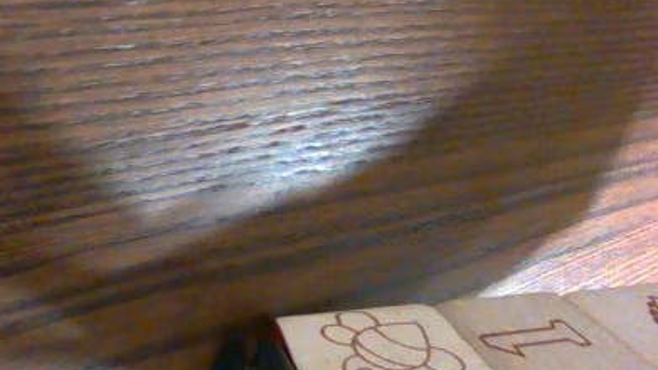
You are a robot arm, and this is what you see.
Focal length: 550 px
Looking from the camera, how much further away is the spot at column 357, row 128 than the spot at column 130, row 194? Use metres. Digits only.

0.023

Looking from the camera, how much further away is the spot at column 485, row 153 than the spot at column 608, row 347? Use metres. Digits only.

0.022

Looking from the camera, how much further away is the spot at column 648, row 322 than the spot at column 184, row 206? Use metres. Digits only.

0.031

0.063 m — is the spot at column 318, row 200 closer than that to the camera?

no

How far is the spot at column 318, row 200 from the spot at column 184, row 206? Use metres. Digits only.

0.026

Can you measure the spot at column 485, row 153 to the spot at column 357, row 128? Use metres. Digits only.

0.038

